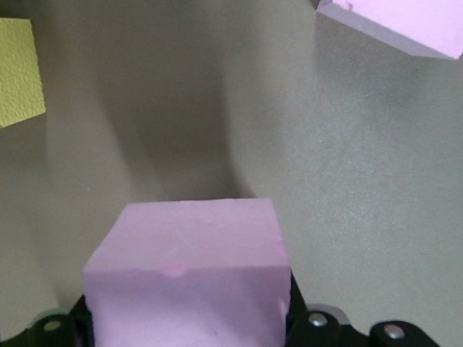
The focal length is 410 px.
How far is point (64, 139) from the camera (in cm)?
26.4
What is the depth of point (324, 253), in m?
0.267
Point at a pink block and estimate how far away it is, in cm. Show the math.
Location: (187, 278)
Opposite edges: (84, 289), (289, 289)
Apparent size = 289 - 84 = 205 px
Actual size ≈ 6.0 cm
Distance = focal length × actual size / apparent size = 410 × 6.0 / 205 = 12.0 cm
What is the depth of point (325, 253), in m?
0.267
